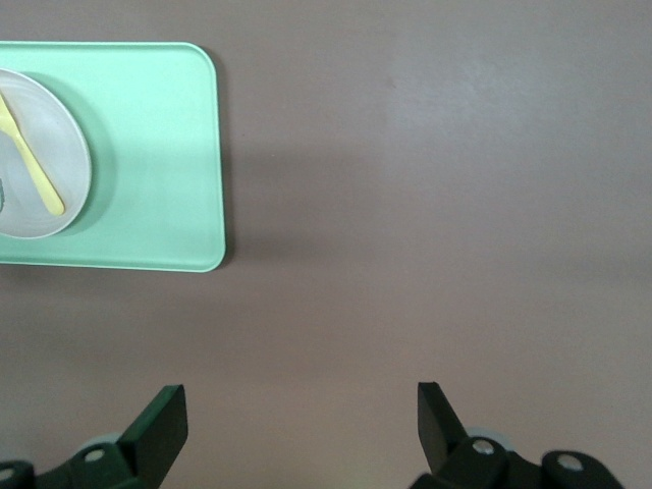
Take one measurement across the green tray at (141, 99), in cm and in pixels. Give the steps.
True size ≈ 26.9 cm
Edge pixels: (112, 43), (112, 267)
Size in pixels = 267 - 43 = 224 px
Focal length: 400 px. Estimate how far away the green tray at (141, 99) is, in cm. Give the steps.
Depth = focal length · true size / size in pixels = 400 · 26.9 / 224 = 48.0 cm
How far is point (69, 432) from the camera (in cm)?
60.5
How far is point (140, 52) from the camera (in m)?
0.435
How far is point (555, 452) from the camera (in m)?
0.099
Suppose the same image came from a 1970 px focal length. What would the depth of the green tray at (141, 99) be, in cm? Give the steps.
Depth = focal length · true size / size in pixels = 1970 · 26.9 / 224 = 236.6 cm
